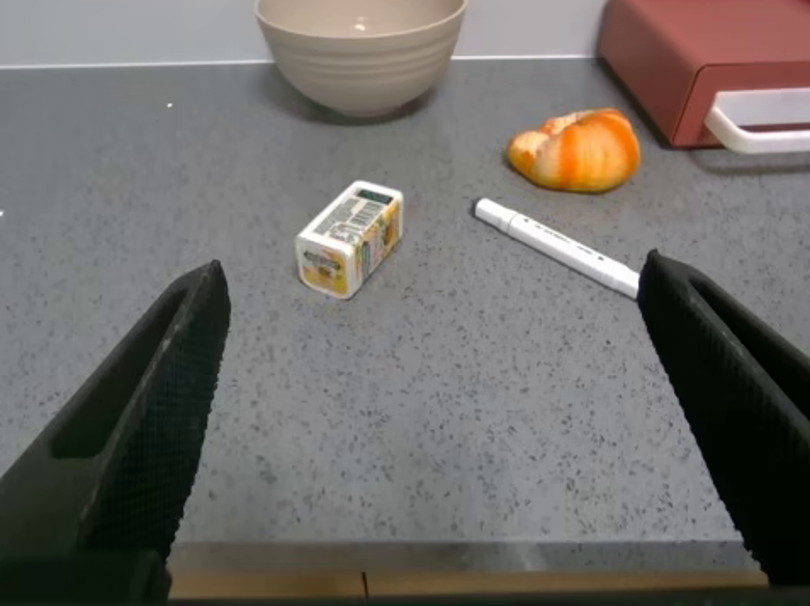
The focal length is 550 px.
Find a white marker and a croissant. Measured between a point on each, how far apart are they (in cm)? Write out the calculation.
White marker: at (554, 243), depth ≈ 38.4 cm
Croissant: at (579, 157), depth ≈ 42.5 cm
Offset in the image plane ≈ 7.9 cm
Depth offset = 42.5 - 38.4 = 4.1 cm
Distance = sqrt(offset in the image plane^2 + depth offset^2) = sqrt(7.9^2 + 4.1^2) = 8.9 cm
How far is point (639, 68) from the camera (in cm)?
53.4
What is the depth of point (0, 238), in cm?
42.2
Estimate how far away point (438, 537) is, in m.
0.254
